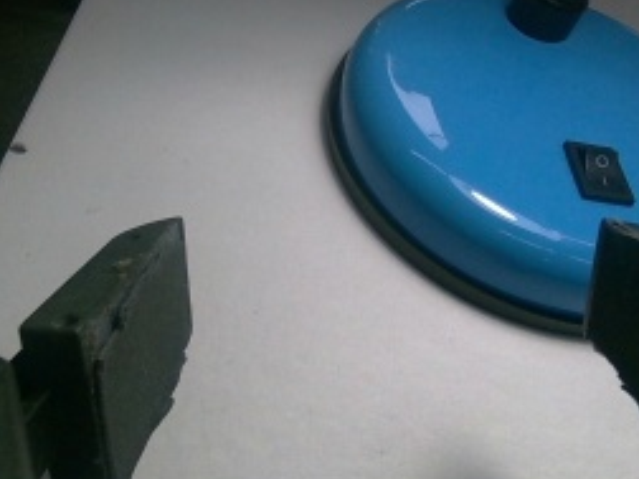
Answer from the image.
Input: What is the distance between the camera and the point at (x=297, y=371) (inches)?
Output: The camera is 5.0 in from the point at (x=297, y=371).
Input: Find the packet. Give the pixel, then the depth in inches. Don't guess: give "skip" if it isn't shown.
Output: skip
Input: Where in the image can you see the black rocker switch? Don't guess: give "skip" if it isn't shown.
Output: (x=599, y=173)
